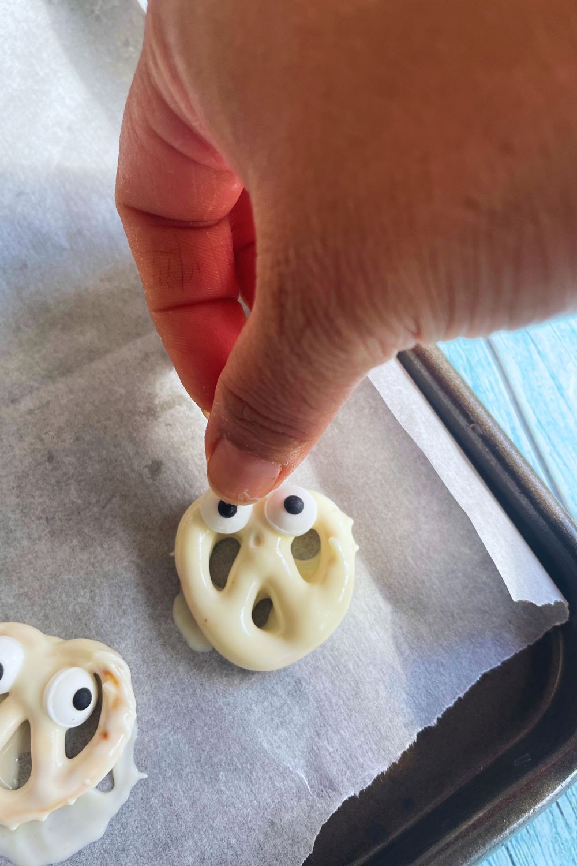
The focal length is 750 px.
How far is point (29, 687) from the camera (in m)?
0.18
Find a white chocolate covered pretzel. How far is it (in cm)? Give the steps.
Location: (266, 574)
Opposite edges: (202, 630), (343, 514)
Size in pixels = √((343 - 202)² + (630 - 514)²) = 183 px
Physical size ≈ 4.7 cm
Depth = focal length × physical size / size in pixels = 750 × 4.7 / 183 = 19.3 cm
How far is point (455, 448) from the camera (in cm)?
21.8
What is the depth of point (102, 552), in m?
0.20
